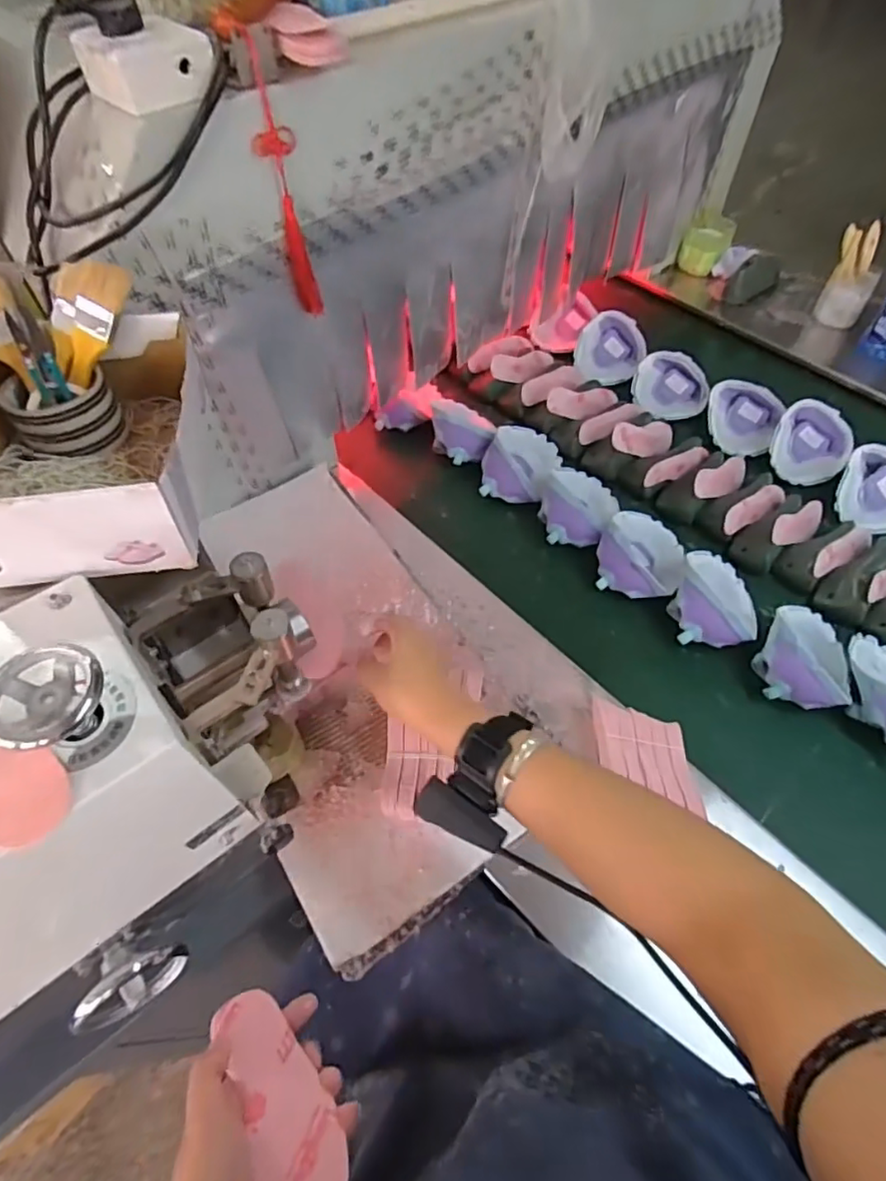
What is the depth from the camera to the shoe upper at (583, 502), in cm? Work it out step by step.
Edges: (540, 508), (619, 508)
Actual size across the line of sight ~ 11.4 cm
Size in the image = 619 - 540 = 79 px
Focal length ~ 600 px
Distance = focal length * actual size / size in the image = 600 * 11.4 / 79 = 86.6 cm
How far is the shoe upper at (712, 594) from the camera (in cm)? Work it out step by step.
Edges: (711, 553), (711, 647)
Actual size across the line of sight ~ 12.1 cm
Size in the image = 647 - 553 = 94 px
Distance = focal length * actual size / size in the image = 600 * 12.1 / 94 = 77.2 cm
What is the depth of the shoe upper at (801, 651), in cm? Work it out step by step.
Edges: (803, 606), (803, 709)
Actual size across the line of sight ~ 12.4 cm
Size in the image = 709 - 606 = 103 px
Distance = focal length * actual size / size in the image = 600 * 12.4 / 103 = 72.2 cm
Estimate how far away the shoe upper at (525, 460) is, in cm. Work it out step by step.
Edges: (481, 464), (560, 464)
Actual size across the line of sight ~ 12.1 cm
Size in the image = 560 - 481 = 79 px
Distance = focal length * actual size / size in the image = 600 * 12.1 / 79 = 91.9 cm
